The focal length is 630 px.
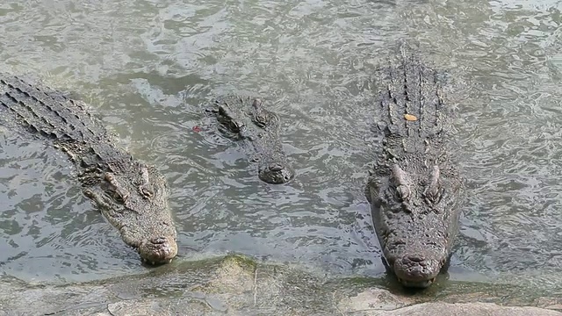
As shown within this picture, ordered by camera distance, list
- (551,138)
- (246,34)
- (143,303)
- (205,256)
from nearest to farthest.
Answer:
(143,303) < (205,256) < (551,138) < (246,34)

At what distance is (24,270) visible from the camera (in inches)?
195

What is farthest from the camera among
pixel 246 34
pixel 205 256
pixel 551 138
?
pixel 246 34

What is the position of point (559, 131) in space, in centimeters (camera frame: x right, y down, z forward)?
(296, -28, 670)

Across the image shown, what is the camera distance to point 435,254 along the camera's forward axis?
4574 mm

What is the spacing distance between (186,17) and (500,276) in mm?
6009

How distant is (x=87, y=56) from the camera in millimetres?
8234

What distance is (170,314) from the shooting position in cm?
409

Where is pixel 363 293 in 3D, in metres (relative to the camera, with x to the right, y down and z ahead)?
(0.59, 0.97, 4.52)

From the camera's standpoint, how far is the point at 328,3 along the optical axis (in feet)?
31.2

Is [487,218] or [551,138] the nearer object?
[487,218]

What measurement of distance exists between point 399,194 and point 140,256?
218cm

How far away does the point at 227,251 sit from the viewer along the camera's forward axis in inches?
204

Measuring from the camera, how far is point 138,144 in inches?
264

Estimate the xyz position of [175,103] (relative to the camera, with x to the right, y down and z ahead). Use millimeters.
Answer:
(-1225, -636, 7297)

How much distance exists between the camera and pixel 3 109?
23.4 feet

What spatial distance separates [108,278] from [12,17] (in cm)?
586

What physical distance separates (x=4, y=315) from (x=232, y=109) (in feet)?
11.0

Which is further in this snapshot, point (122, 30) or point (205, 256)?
point (122, 30)

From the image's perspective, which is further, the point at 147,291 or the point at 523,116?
the point at 523,116

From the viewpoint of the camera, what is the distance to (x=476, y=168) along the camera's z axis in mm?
6195

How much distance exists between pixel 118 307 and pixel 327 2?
6.61 meters

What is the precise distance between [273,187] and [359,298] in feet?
5.71
